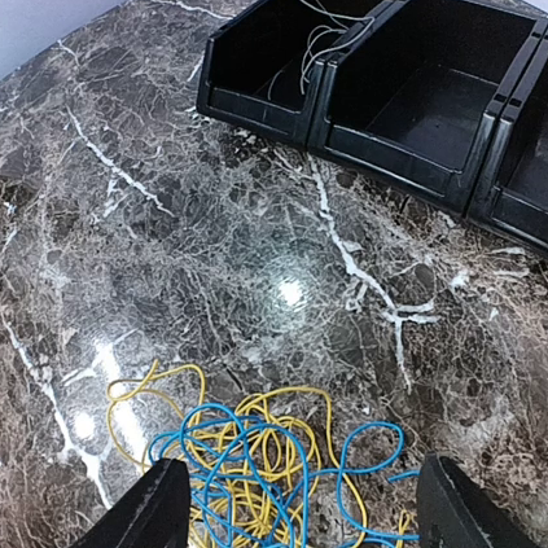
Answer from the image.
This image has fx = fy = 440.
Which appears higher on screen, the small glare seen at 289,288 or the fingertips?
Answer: The small glare seen at 289,288
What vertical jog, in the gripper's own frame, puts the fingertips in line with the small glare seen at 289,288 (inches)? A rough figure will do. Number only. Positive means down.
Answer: 2
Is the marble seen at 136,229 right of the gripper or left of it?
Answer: left
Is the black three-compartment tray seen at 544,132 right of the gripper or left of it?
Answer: right
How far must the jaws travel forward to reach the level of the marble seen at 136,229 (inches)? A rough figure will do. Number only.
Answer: 10
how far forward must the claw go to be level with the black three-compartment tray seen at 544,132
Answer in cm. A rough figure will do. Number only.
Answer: 26
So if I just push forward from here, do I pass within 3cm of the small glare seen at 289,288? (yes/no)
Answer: No
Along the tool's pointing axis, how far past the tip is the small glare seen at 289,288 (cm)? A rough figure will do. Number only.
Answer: 19
